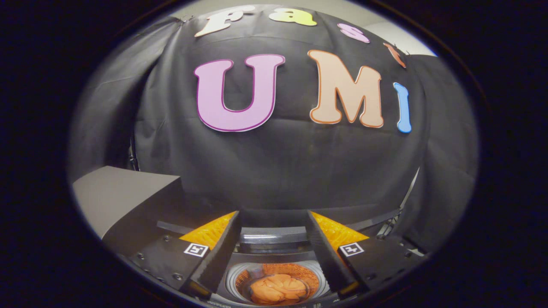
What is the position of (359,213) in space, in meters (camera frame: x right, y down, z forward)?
(0.387, 0.290, 0.534)

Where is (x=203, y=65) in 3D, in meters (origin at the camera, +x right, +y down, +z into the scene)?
(-0.254, -0.370, 0.321)

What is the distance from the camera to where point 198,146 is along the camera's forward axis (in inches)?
16.92

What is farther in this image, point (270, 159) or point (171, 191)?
point (270, 159)

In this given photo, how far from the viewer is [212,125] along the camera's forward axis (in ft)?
1.331

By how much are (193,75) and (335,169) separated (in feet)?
2.096

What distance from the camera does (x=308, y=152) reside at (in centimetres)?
43.3

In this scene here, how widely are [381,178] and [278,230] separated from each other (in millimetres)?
492

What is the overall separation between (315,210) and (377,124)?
450 millimetres

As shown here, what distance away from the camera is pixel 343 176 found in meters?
0.468

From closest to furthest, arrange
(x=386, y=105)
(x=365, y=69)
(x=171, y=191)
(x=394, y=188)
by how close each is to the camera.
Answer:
(x=171, y=191) < (x=365, y=69) < (x=386, y=105) < (x=394, y=188)

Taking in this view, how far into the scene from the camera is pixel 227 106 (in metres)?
0.383

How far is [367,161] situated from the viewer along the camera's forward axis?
1.500 ft

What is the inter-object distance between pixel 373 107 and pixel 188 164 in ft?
2.346

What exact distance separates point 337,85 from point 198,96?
1.461ft

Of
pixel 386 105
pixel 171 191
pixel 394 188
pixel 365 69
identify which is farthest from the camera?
pixel 394 188

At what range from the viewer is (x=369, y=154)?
0.448m

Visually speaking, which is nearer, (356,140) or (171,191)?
(171,191)

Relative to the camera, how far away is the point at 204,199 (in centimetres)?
49.4

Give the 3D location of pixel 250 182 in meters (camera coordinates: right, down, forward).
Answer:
(-0.092, 0.091, 0.467)

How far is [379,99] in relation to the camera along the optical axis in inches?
14.76

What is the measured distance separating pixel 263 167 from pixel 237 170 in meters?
0.087
